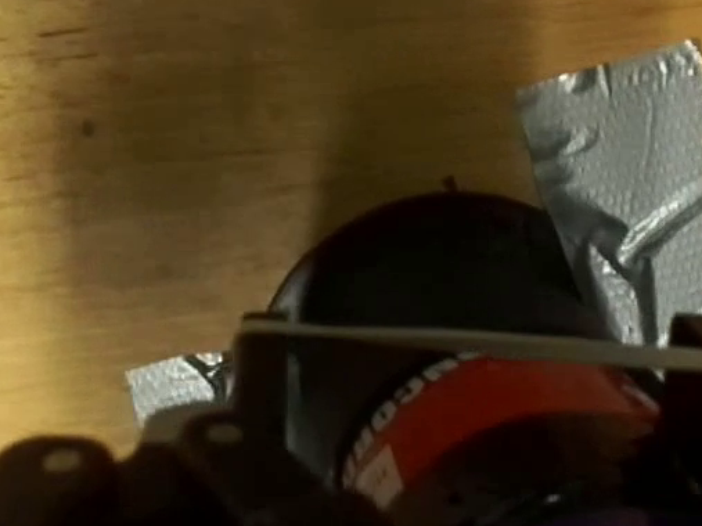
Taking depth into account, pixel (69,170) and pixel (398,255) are 3 in apart.
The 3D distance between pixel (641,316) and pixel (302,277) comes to 4 in.
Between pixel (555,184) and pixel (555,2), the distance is 2 in.
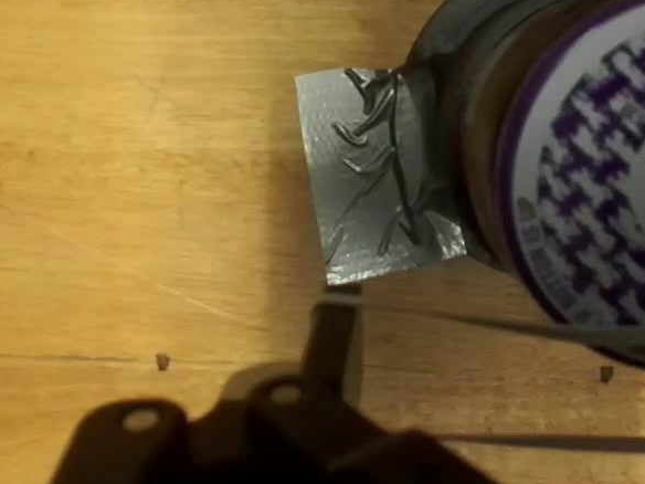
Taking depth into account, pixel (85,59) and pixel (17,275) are 3 in apart.
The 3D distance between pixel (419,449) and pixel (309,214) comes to 7 in.
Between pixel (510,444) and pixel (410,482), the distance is 8 in.
